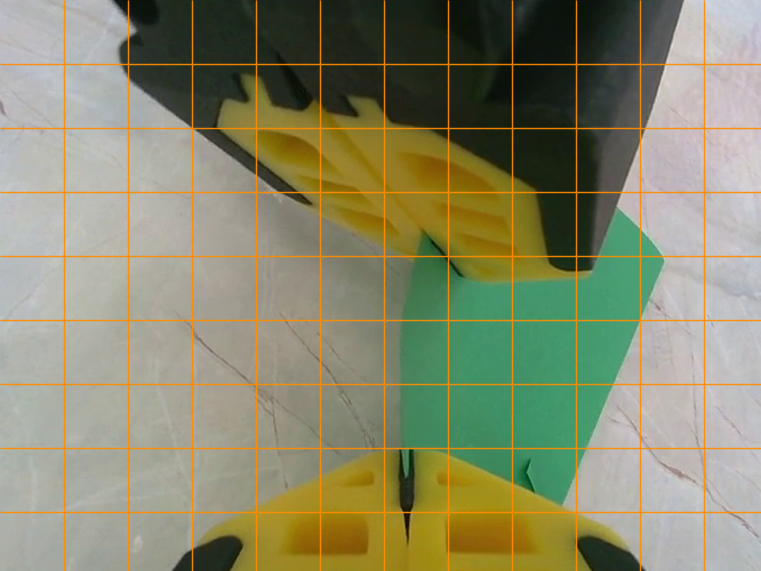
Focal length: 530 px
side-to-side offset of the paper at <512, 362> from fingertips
right by 2.8 centimeters
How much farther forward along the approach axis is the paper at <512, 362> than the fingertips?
4.7 centimeters
